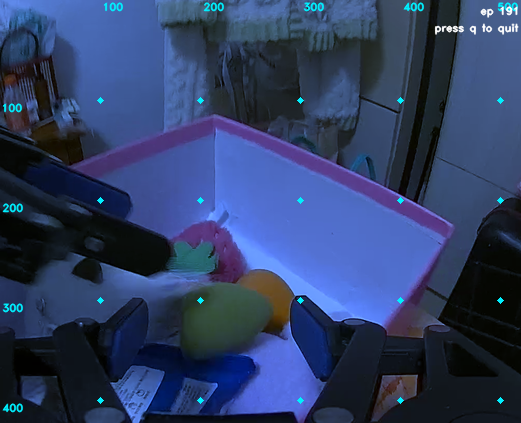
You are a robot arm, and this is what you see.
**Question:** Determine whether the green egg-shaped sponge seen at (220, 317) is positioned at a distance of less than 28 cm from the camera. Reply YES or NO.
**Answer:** YES

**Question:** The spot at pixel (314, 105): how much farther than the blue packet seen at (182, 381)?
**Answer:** approximately 91.6 cm

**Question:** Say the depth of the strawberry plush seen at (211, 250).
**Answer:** approximately 27.7 cm

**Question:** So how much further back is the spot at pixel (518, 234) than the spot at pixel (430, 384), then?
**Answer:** approximately 55.0 cm

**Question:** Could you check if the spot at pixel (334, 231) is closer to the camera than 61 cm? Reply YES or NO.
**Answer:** YES

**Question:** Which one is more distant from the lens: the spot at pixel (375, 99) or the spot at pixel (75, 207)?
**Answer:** the spot at pixel (375, 99)

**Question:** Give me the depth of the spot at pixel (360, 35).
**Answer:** approximately 86.5 cm

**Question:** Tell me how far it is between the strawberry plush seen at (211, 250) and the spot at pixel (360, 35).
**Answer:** approximately 79.9 cm

